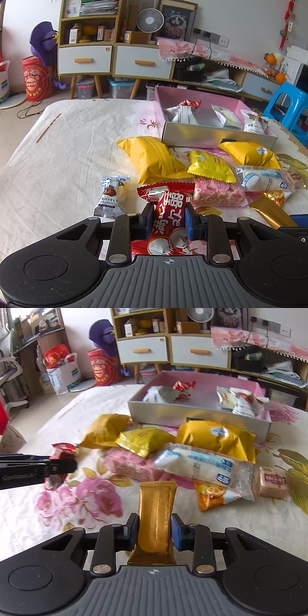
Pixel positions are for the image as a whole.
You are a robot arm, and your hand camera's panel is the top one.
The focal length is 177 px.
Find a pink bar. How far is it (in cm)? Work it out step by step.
Position in the image: (218, 194)
Edge pixels: (218, 206), (220, 181)
Size in the image = sqrt((220 - 218)^2 + (206 - 181)^2) = 25 px
True size: about 3.3 cm
Depth = focal length * true size / size in the image = 177 * 3.3 / 25 = 23.4 cm
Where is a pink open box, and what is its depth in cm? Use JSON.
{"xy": [218, 136], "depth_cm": 30.9}
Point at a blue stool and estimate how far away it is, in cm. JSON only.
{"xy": [293, 109], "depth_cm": 94.2}
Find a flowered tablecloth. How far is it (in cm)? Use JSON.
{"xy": [52, 154], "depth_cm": 24.3}
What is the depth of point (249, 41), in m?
1.143
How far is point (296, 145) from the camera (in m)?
0.447
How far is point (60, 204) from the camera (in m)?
0.186
